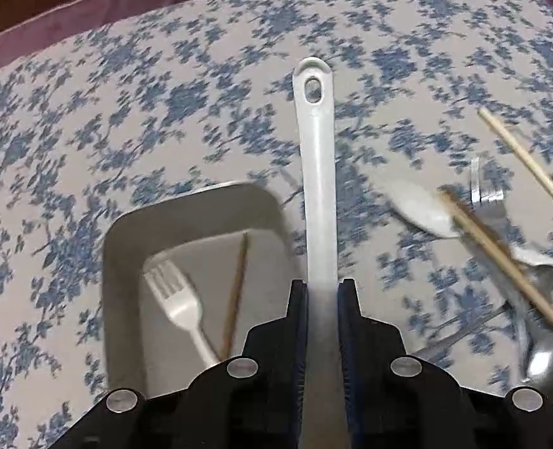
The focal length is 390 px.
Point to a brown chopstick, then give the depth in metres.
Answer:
(524, 286), 0.227 metres

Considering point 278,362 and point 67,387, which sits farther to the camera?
point 67,387

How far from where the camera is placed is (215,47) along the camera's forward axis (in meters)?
0.448

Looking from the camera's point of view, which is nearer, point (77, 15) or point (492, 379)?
point (492, 379)

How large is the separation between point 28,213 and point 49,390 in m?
0.179

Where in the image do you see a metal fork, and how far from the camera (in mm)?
[490,195], 284 mm

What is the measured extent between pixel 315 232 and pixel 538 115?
340 millimetres

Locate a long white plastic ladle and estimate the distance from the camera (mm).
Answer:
(316,169), 135 mm

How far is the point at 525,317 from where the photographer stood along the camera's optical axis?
226 mm

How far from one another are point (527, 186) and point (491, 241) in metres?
0.080

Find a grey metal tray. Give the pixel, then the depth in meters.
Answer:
(197, 207), 0.264 meters

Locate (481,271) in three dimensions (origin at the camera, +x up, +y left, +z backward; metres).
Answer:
(-0.036, -0.146, -0.252)

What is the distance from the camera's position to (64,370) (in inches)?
9.86

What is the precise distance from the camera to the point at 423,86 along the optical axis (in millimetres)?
365

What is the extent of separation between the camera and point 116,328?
22.5cm

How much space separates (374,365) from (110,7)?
3.539ft

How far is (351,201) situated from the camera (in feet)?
0.984

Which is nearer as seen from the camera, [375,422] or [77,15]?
[375,422]

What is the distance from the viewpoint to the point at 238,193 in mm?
257

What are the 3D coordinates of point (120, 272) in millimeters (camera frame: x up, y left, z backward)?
(-34, 109, -255)

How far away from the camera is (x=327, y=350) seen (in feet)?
0.381

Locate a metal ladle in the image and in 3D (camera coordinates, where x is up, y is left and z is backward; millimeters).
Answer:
(547, 366), at (-101, -178, -204)

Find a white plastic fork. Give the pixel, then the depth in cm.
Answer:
(178, 303), 25.9 cm
